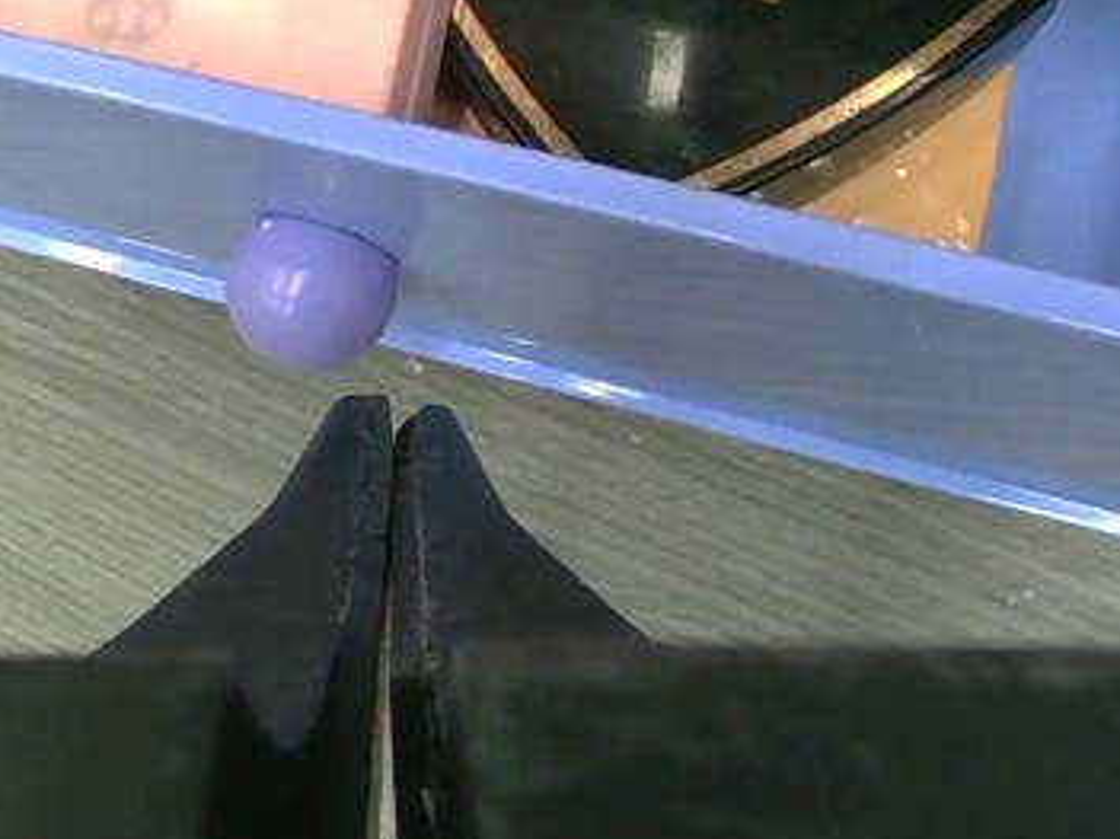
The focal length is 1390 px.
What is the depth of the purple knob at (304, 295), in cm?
15.0
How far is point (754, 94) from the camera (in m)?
0.160
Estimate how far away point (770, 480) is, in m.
0.255
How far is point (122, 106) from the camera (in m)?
0.124
